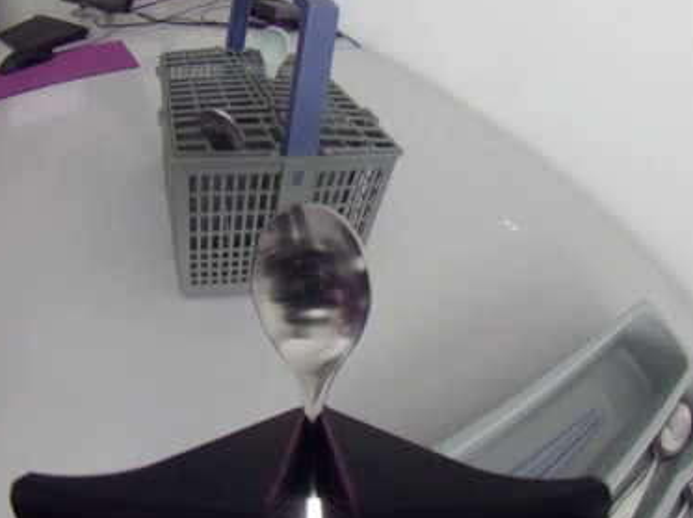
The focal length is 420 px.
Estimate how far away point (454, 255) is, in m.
0.398
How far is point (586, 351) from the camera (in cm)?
26.6
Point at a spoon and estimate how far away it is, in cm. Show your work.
Location: (311, 290)
Edges: (267, 330), (369, 281)
Apparent span = sqrt((369 - 267)**2 + (330 - 281)**2) = 113 px
Real span ~ 2.5 cm
Distance from the camera = focal length * real span / apparent span = 420 * 2.5 / 113 = 9.3 cm
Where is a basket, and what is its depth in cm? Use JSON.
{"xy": [320, 153], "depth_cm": 23.9}
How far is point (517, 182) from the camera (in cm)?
55.1
